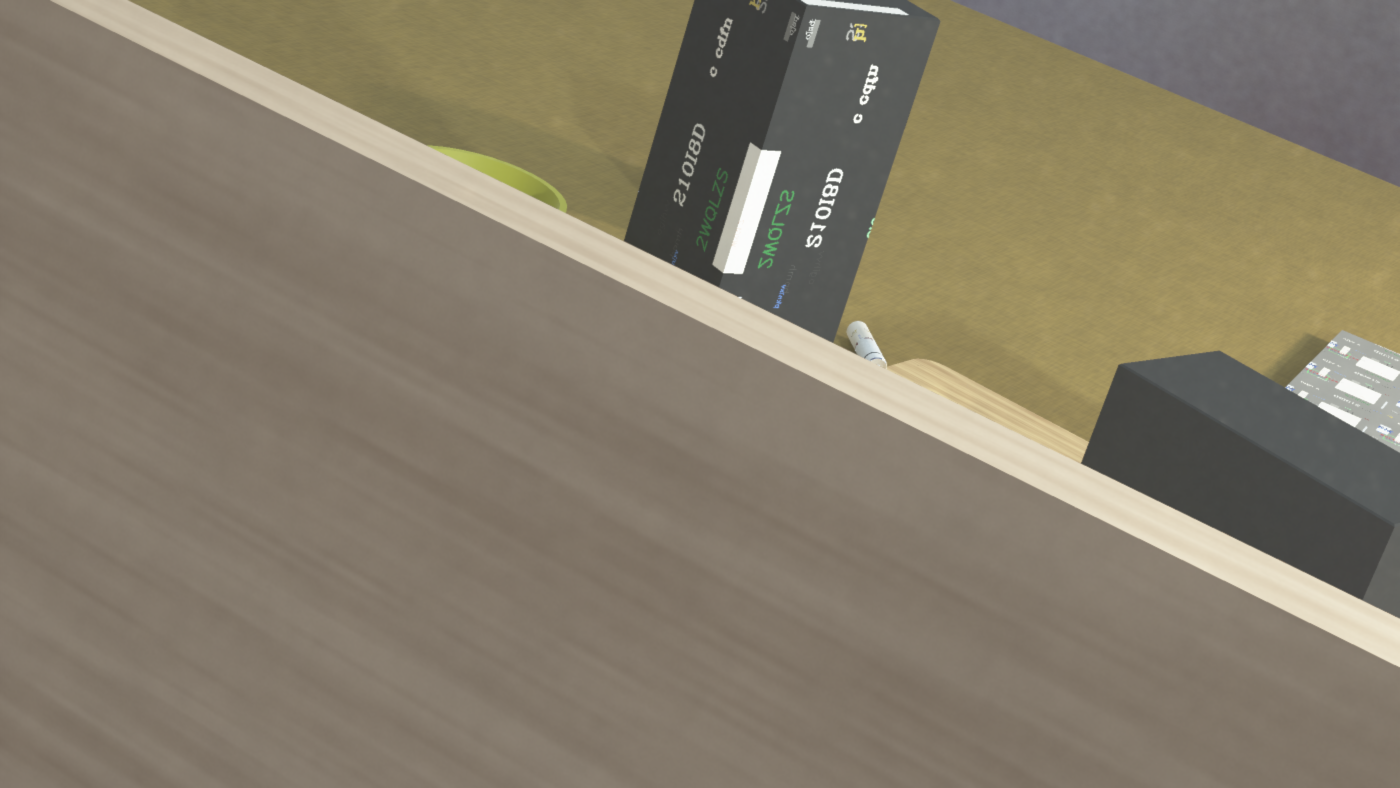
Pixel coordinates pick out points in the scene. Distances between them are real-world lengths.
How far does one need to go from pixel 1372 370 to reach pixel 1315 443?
425 mm

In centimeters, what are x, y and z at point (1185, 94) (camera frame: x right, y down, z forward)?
(79.3, -48.9, 408.1)

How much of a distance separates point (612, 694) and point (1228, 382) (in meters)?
0.588

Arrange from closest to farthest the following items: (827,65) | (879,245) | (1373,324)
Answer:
(827,65) < (879,245) < (1373,324)

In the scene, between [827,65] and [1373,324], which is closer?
[827,65]

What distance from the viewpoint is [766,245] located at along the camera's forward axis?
3.222 ft

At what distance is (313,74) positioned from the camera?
1370mm

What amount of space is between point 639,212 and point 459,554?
20.53 inches

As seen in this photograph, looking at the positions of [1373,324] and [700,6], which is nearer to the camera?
[700,6]

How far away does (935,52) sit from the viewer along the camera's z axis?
1.836m

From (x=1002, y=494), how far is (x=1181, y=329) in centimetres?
97.9

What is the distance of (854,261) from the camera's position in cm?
101.4

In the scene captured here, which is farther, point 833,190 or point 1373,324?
point 1373,324

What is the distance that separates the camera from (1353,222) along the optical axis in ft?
5.679

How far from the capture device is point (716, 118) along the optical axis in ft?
3.210

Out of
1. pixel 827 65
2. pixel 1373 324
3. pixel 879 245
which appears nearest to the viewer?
pixel 827 65

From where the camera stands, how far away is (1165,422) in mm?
1002

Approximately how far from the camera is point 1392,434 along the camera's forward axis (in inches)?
51.36

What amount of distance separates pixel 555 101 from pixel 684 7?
31.6 cm

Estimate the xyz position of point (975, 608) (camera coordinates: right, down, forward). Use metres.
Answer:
(0.050, 0.039, 0.453)

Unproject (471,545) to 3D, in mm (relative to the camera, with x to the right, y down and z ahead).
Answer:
(-46, 31, 507)

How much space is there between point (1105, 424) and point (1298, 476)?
9.0cm

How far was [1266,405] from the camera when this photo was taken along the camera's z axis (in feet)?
3.344
